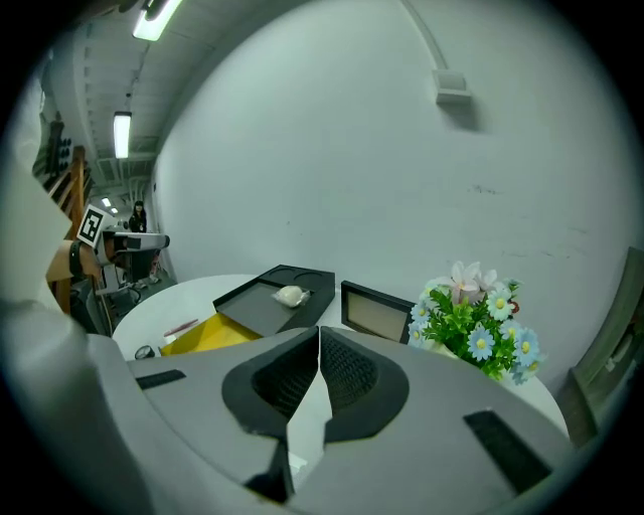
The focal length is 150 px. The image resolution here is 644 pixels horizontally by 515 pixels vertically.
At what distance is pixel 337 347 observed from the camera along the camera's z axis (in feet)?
0.266

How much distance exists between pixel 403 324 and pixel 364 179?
35.8 cm

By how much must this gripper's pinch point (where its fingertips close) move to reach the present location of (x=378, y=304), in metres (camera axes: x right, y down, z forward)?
(0.110, 0.036, 0.152)

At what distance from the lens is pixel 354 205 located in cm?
41.3

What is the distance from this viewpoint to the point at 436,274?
1.167ft

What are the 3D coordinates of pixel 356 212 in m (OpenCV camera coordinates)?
(0.098, -0.121, 0.417)

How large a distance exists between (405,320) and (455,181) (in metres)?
0.344

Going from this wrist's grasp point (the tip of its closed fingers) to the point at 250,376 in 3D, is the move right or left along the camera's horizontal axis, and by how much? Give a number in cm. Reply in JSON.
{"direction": "left", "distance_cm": 2.0}

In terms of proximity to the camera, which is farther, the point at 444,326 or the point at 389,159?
the point at 389,159

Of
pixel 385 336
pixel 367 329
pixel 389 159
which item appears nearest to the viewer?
pixel 385 336

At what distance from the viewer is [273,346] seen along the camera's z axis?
72 mm

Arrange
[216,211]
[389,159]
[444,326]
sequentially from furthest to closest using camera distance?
[216,211]
[389,159]
[444,326]

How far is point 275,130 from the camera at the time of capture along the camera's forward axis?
45.2 cm

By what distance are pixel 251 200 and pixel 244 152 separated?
0.734 ft

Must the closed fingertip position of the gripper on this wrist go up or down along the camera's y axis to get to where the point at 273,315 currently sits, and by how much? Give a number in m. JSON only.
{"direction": "down", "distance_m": 0.068}

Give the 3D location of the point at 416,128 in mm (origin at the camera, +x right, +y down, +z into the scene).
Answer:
(234, -317, 277)

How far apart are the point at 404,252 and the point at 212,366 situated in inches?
17.14

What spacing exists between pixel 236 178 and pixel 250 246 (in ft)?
1.078

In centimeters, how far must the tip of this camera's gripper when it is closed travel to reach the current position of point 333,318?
28.0

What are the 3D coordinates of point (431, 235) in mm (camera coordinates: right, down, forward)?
(280, -50, 340)

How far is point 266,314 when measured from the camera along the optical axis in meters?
0.288

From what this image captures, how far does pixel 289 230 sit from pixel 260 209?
17.1cm

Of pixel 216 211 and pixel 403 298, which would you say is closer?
pixel 403 298

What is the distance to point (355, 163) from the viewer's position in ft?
1.235

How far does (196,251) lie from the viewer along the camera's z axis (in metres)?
1.082

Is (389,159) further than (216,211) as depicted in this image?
No

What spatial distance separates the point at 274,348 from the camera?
0.070 m
